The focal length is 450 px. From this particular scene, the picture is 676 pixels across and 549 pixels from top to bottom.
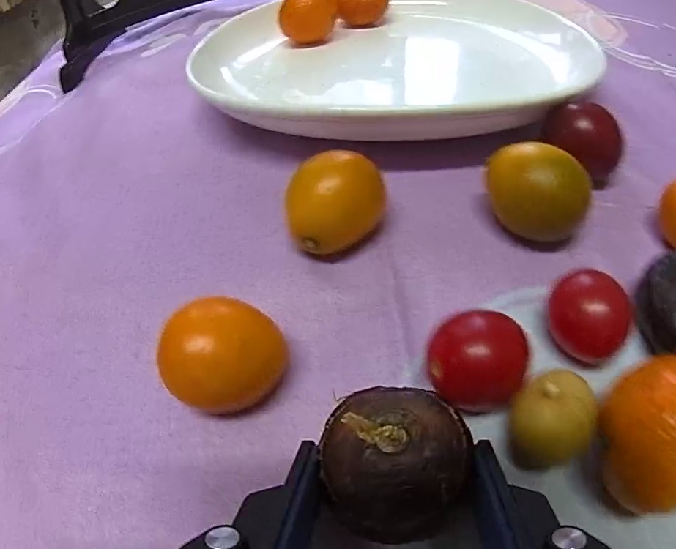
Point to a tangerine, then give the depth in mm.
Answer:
(661,433), 80 mm

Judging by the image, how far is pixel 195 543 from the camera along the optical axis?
7.2 cm

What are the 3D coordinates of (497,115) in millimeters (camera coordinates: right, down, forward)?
(65, -69, 174)

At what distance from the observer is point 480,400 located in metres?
0.11

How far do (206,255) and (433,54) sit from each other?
0.21 m

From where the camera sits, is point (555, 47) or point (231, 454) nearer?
point (231, 454)

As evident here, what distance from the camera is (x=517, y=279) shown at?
0.15m

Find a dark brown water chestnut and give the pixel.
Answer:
(394, 462)

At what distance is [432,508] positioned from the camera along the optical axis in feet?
0.30

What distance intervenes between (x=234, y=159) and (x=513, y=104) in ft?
0.44

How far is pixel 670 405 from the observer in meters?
0.08

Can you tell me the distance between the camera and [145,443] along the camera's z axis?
0.13 meters

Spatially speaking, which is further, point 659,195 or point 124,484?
point 659,195

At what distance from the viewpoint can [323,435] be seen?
110mm

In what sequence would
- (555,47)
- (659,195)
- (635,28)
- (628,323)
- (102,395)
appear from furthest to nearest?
(635,28) → (555,47) → (659,195) → (102,395) → (628,323)

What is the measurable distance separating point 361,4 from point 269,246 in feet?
0.77

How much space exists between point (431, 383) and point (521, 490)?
4.3 cm

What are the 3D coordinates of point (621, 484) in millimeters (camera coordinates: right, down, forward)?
(72, 52, 88)

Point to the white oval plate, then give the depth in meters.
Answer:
(401, 111), 0.169 meters

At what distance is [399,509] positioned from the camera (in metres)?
0.09
